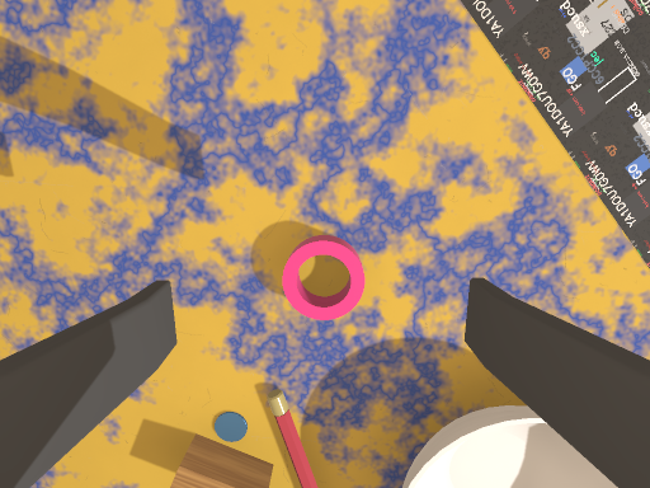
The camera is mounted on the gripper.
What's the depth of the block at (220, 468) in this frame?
I'd say 9.8 inches.
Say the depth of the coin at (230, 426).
About 10.4 inches from the camera.
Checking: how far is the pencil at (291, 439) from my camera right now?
Roughly 10.1 inches from the viewpoint.
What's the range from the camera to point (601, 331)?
The depth is 9.7 inches.
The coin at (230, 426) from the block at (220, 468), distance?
Around 1.0 inches, point to point.
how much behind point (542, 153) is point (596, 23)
Around 25.6 inches, I think.
